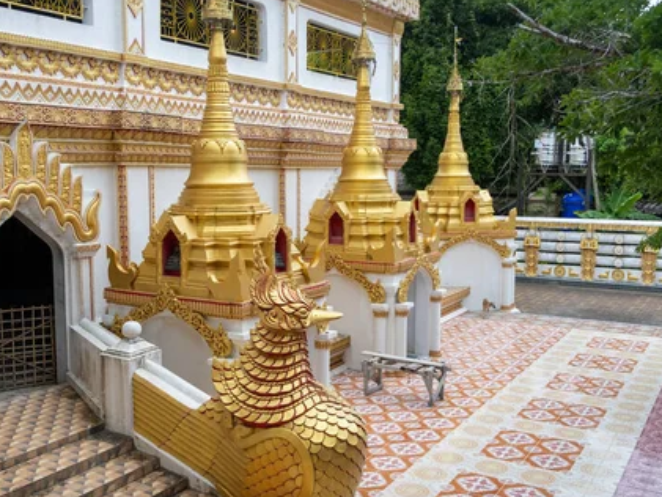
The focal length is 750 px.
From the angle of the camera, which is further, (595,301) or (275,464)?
(595,301)

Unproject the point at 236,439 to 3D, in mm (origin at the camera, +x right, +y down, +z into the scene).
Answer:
(-855, 1730, 6781)

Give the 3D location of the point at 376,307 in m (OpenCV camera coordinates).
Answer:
(0.72, 0.94, 11.98)

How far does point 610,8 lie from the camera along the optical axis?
855 cm

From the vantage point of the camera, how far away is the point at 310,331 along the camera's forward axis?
10126mm

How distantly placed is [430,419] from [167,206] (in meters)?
4.80

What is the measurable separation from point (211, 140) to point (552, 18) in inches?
174

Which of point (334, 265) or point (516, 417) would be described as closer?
point (516, 417)

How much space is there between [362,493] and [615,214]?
1864 centimetres

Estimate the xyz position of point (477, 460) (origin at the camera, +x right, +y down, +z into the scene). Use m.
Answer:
(1.63, 2.37, 8.49)

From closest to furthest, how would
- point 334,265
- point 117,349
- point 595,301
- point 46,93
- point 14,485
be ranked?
point 14,485, point 117,349, point 46,93, point 334,265, point 595,301

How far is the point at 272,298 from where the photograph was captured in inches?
263

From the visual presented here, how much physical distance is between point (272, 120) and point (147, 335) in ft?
18.7

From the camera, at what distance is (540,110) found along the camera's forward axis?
89.4 feet

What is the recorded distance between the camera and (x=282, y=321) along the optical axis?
21.8 feet

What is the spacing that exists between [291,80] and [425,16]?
14660 mm

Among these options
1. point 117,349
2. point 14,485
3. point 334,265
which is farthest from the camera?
point 334,265

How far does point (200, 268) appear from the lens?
881 cm

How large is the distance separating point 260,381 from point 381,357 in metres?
4.41

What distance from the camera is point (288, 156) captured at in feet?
45.4

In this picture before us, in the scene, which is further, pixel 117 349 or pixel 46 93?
pixel 46 93

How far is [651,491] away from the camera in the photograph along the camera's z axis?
7729 millimetres

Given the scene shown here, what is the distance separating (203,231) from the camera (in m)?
8.99
